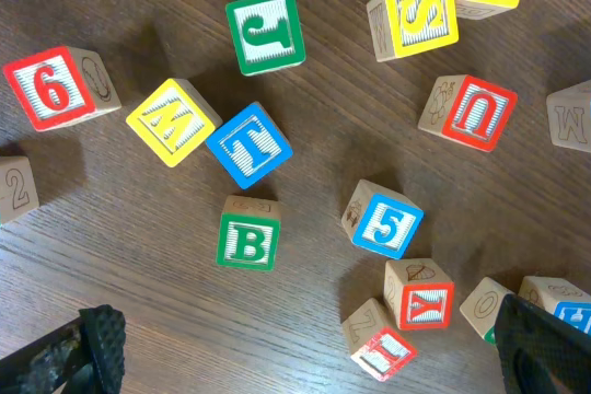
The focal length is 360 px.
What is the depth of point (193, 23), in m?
0.179
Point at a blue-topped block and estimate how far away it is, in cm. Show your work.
Location: (248, 146)
Edges: (224, 166), (276, 126)
Span in pixels = √((276 - 224)² + (166 - 126)²) = 66 px
Physical span ≈ 3.1 cm
Depth = focal length × physical span / span in pixels = 360 × 3.1 / 66 = 16.9 cm
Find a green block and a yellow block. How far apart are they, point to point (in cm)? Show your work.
Green block: at (263, 20), depth ≈ 15.3 cm
Yellow block: at (169, 120), depth ≈ 16.3 cm
Offset in the image plane ≈ 6.1 cm
Depth offset = 16.3 - 15.3 = 1.0 cm
Total distance = √(offset in the image plane² + depth offset²) = √(6.1² + 1.0²) = 6.2 cm
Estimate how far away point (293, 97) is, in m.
0.193
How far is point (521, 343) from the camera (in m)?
0.076
